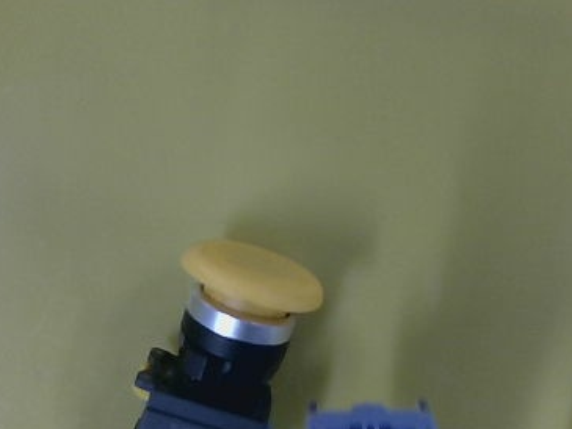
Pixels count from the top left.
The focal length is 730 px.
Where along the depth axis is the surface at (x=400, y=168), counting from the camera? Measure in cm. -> 21.0 centimetres
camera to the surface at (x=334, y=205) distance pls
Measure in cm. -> 21.1 centimetres
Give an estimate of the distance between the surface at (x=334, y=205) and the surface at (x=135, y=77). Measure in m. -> 0.066 metres
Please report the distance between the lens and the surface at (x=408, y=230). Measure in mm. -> 212 millimetres
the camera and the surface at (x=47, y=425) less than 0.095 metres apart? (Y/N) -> N
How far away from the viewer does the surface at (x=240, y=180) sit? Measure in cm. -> 21.1 centimetres
